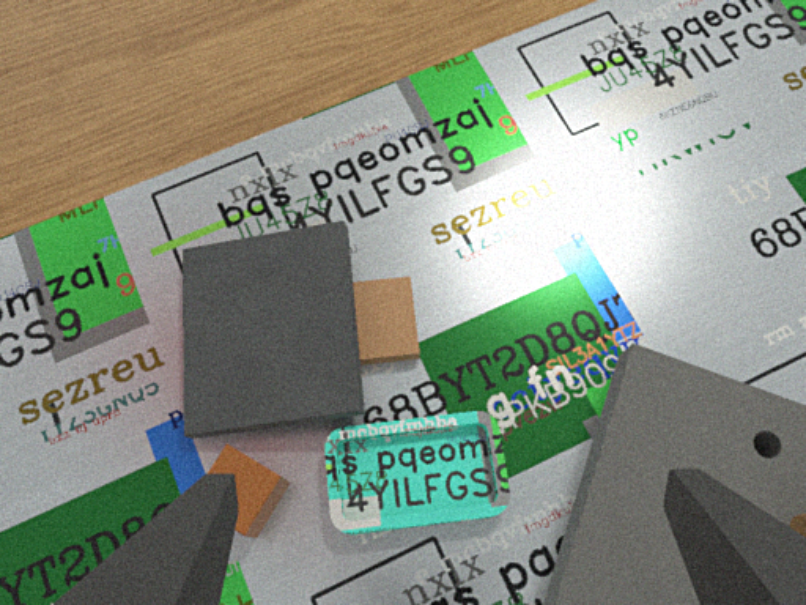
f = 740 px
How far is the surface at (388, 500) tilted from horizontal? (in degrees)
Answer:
About 0 deg.
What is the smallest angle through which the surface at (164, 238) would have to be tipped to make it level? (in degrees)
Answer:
About 0 deg.
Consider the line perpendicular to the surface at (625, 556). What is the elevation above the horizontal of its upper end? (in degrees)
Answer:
About 90 deg.
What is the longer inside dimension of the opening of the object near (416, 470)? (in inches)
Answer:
About 2.9 in.
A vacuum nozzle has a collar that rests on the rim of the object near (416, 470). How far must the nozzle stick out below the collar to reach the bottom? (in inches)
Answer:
About 0.3 in.
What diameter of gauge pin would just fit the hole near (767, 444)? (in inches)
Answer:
About 0.5 in.
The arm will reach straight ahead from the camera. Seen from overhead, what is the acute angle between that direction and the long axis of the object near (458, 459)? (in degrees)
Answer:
About 84 deg.
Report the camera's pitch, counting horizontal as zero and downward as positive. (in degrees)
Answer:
About 71 deg.
